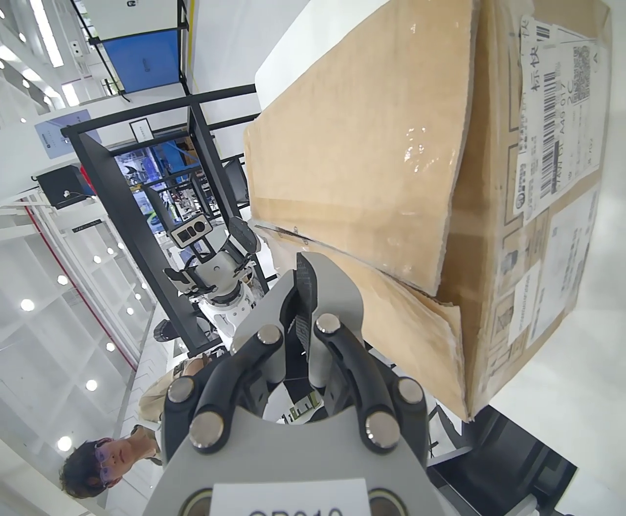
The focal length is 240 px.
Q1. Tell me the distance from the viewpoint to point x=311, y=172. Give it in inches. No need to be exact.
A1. The camera is 7 in from point x=311, y=172.

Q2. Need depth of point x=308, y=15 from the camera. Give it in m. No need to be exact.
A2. Around 0.32 m.

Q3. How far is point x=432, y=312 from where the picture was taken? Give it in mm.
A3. About 117 mm from the camera.

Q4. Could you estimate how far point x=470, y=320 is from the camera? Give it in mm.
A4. Looks like 122 mm.

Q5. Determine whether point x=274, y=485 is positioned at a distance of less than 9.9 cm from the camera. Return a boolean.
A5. true

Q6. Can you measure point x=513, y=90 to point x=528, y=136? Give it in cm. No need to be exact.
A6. ~2 cm

